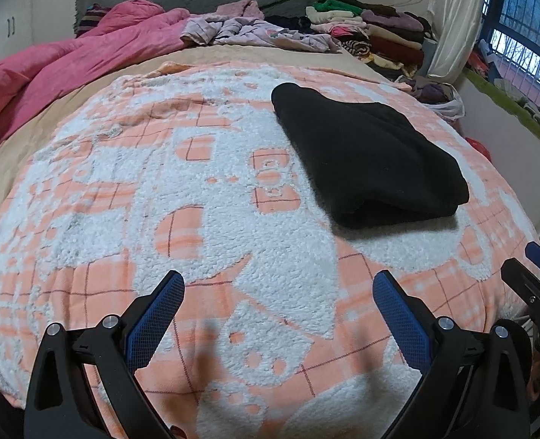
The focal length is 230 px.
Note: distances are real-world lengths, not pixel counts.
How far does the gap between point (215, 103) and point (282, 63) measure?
1.293ft

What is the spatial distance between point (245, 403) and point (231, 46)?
1.012 meters

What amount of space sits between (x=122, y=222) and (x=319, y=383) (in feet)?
0.690

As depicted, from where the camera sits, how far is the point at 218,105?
0.341 meters

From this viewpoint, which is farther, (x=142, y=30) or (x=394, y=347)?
(x=142, y=30)

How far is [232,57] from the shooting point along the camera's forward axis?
59.2 cm

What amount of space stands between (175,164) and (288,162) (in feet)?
0.423

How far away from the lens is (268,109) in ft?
1.141

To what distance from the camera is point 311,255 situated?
0.185m

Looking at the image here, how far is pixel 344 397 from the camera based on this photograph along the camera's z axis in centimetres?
12.2

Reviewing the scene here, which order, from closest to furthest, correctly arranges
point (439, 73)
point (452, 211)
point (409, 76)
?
1. point (452, 211)
2. point (439, 73)
3. point (409, 76)

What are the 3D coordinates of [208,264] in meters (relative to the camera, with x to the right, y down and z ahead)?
(-0.047, 0.035, 0.171)

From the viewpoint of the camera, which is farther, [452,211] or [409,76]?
[409,76]

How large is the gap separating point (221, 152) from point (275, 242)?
0.137 metres

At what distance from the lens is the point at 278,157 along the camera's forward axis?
0.881 feet

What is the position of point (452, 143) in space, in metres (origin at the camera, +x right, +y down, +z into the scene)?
(0.422, -0.171, 0.395)

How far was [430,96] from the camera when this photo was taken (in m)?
1.107

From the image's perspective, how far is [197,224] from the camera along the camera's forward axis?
19.4 centimetres

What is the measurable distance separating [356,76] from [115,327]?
0.797 metres

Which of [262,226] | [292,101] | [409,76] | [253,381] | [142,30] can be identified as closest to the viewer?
[253,381]

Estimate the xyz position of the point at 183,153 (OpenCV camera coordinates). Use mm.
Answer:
(-102, -76, 253)

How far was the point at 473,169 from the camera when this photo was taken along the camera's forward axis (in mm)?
334

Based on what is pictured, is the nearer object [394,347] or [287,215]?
[394,347]
